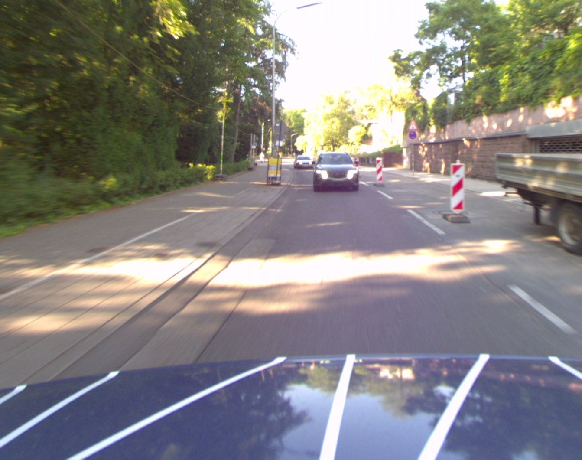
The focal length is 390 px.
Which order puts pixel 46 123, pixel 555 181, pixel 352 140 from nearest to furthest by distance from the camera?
1. pixel 555 181
2. pixel 46 123
3. pixel 352 140

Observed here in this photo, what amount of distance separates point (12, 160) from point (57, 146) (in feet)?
4.74

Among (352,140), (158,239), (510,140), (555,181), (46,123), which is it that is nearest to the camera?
(555,181)

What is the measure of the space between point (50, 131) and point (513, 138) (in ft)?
55.0

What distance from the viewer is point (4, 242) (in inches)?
286

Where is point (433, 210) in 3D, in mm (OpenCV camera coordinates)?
(4010, -540, 10566)

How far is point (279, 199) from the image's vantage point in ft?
46.4

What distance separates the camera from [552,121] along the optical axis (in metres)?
13.7

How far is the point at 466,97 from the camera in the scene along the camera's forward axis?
22.5m

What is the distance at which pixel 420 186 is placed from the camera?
1805 centimetres

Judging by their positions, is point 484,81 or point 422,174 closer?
point 484,81

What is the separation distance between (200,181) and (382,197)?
825 centimetres

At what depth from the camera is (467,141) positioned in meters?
21.1

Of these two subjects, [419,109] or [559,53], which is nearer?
[559,53]

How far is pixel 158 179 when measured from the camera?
12652 mm

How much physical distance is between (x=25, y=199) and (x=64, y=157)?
291cm

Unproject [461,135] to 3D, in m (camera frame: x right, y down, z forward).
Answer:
(10.96, -5.95, 23.17)

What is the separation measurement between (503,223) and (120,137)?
400 inches

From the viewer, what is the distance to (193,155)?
787 inches

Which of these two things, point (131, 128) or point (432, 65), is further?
point (432, 65)

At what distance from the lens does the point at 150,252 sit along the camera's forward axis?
6896 mm

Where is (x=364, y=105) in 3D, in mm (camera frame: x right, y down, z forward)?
(13514, -22520, 67485)

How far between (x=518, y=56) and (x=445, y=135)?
8.23 metres
